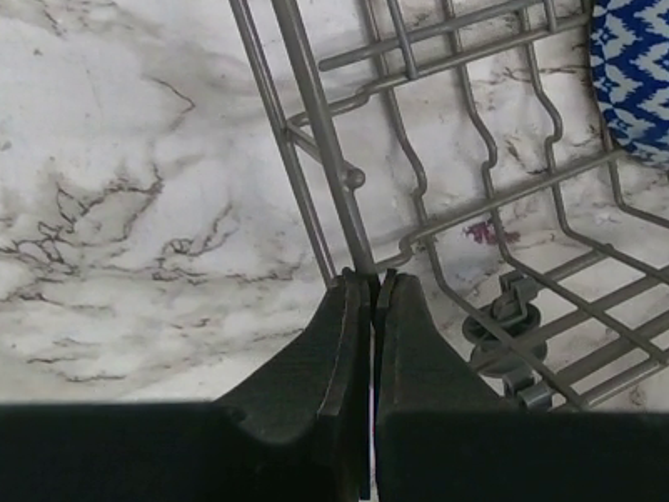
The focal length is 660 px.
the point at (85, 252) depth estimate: 0.22 metres
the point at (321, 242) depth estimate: 0.24 metres
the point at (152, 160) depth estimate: 0.21 metres
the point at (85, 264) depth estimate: 0.22 metres
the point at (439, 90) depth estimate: 0.23 metres
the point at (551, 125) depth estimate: 0.25 metres
